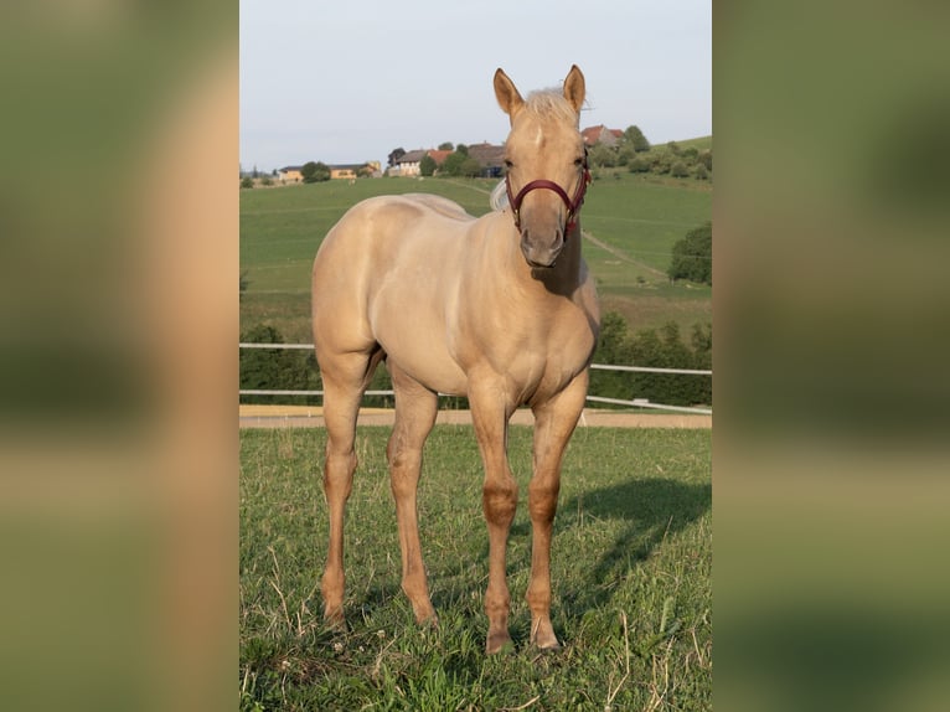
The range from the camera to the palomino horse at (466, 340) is 4.5 m.
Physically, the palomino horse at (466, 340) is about 1.5 m in length.
